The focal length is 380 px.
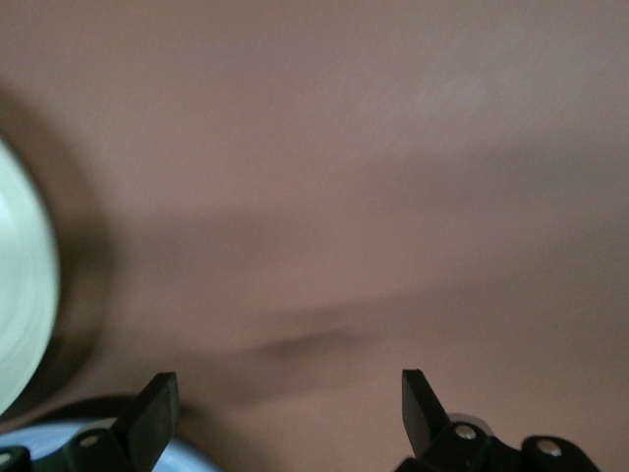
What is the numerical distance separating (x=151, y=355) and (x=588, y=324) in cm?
25.5

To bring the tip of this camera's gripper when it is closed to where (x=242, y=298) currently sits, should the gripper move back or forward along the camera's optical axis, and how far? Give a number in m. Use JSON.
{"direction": "forward", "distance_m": 0.043}

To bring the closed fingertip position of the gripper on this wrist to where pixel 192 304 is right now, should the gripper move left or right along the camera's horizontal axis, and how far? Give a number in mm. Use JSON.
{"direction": "left", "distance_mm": 57}

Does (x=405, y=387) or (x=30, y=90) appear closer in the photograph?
(x=405, y=387)

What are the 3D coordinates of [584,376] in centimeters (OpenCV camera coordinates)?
(16.5, 8.5, 23.2)

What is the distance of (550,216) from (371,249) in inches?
4.08

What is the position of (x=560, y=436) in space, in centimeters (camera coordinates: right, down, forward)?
(15.3, 12.4, 23.6)

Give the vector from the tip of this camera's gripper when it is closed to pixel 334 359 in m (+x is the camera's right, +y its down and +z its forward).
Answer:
(0.021, 0.010, 0.053)

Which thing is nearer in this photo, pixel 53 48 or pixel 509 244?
pixel 53 48

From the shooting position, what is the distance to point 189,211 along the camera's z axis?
0.197 m

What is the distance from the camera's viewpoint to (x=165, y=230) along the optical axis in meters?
0.198

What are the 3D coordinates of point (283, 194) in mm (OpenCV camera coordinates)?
(-17, -23, 200)

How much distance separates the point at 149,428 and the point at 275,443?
0.121 metres

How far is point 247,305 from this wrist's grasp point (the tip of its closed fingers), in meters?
0.057

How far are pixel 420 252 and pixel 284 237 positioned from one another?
0.075 meters

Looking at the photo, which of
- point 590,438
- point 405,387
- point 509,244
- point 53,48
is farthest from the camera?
point 590,438

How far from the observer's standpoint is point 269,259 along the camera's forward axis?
20.5 centimetres

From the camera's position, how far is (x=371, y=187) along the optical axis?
20.3 cm

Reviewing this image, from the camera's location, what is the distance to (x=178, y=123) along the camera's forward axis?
0.622 feet

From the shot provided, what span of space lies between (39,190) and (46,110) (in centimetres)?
3.9

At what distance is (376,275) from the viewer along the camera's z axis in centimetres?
21.1

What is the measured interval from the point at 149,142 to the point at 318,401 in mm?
170

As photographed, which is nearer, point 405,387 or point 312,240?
point 405,387

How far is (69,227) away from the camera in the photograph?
193mm

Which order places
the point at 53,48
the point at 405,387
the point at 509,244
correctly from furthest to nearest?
the point at 509,244 → the point at 53,48 → the point at 405,387

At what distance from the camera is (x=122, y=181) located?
0.628ft

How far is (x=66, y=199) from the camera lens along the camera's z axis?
0.191 metres
